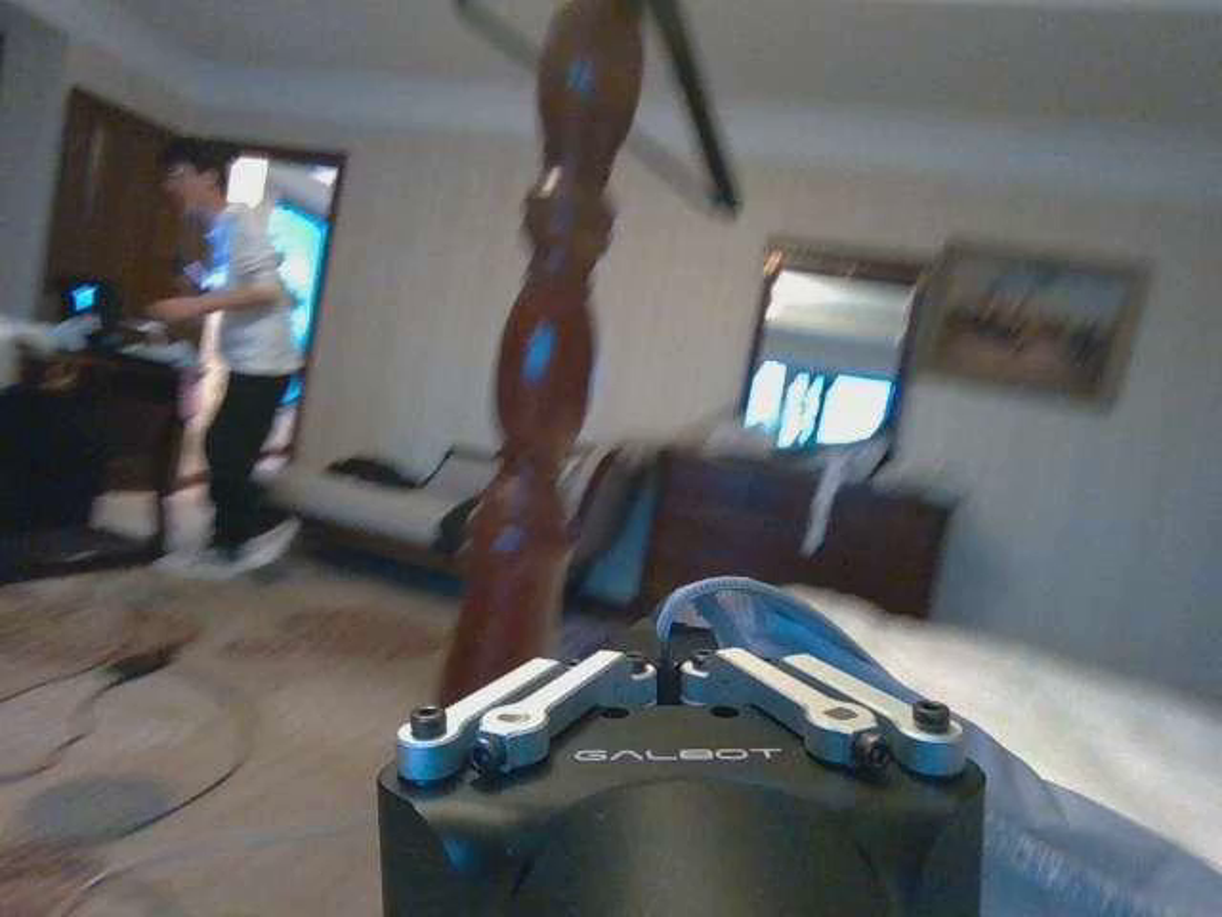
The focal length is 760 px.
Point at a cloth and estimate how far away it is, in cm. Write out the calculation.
Position in the image: (256, 335)
Endpoints: (226, 210), (264, 375)
Apparent size = √((264 - 226)² + (375 - 210)²) = 169 px
Physical size ≈ 63.2 cm
Distance = focal length · physical size / apparent size = 760 · 63.2 / 169 = 284.2 cm
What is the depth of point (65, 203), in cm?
368.7
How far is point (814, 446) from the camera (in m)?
3.085
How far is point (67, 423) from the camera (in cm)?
263.5
